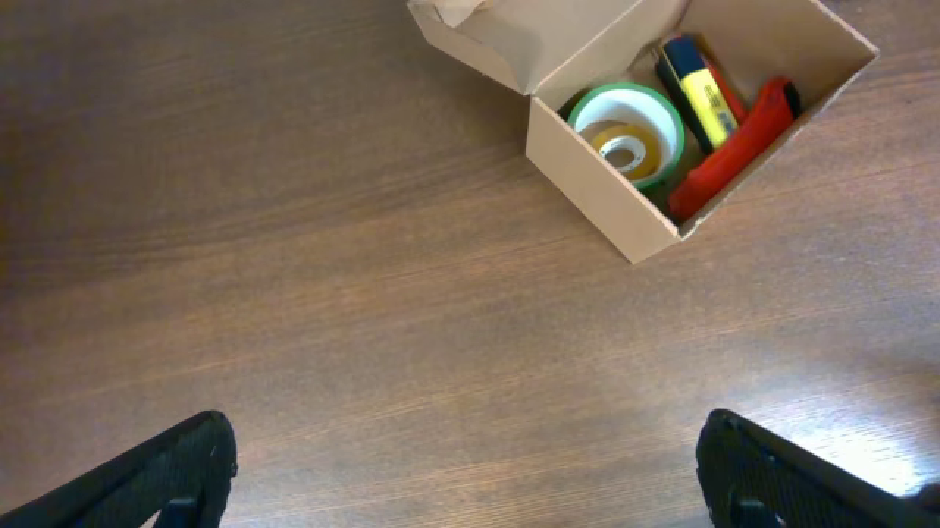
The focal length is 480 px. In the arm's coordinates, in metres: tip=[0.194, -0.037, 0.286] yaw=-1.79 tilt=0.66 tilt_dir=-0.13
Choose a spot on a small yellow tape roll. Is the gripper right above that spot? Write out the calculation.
Small yellow tape roll: at (632, 140)
Spot straight below the gripper: (494, 379)
Gap right in the picture ≈ 0.116 m
Gap up in the picture ≈ 0.199 m
Picture right, in the arm's axes = (cos(yaw), sin(yaw)) = (cos(-1.79), sin(-1.79)) = (-0.217, -0.976)
Picture up, in the arm's axes = (-sin(yaw), cos(yaw)) = (0.976, -0.217)
Move = gap right × picture right + gap up × picture up = 0.116 × (-0.217, -0.976) + 0.199 × (0.976, -0.217) = (0.169, -0.156) m
Goal = tip + move = (0.194, -0.037) + (0.169, -0.156) = (0.363, -0.193) m
Length of the move = √(0.169² + (-0.156)²) = 0.230 m
Lined up (within 0.02 m)? 0.230 ≥ 0.02, so no
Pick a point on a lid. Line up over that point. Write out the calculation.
Lid: at (520, 37)
Spot straight below the gripper: (494, 379)
Gap right in the picture ≈ 0.020 m
Gap up in the picture ≈ 0.237 m
Picture right, in the arm's axes = (cos(yaw), sin(yaw)) = (cos(-1.79), sin(-1.79)) = (-0.217, -0.976)
Picture up, in the arm's axes = (-sin(yaw), cos(yaw)) = (0.976, -0.217)
Move = gap right × picture right + gap up × picture up = 0.020 × (-0.217, -0.976) + 0.237 × (0.976, -0.217) = (0.227, -0.071) m
Goal = tip + move = (0.194, -0.037) + (0.227, -0.071) = (0.421, -0.108) m
Length of the move = √(0.227² + (-0.071)²) = 0.238 m
Lined up already (within 0.02 m)? 0.238 ≥ 0.02, so no
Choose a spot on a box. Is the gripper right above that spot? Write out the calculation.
Box: at (552, 46)
Spot straight below the gripper: (494, 379)
Gap right in the picture ≈ 0.042 m
Gap up in the picture ≈ 0.227 m
Picture right, in the arm's axes = (cos(yaw), sin(yaw)) = (cos(-1.79), sin(-1.79)) = (-0.217, -0.976)
Picture up, in the arm's axes = (-sin(yaw), cos(yaw)) = (0.976, -0.217)
Move = gap right × picture right + gap up × picture up = 0.042 × (-0.217, -0.976) + 0.227 × (0.976, -0.217) = (0.212, -0.090) m
Goal = tip + move = (0.194, -0.037) + (0.212, -0.090) = (0.406, -0.127) m
Length of the move = √(0.212² + (-0.090)²) = 0.230 m
Lined up (within 0.02 m)? 0.230 ≥ 0.02, so no
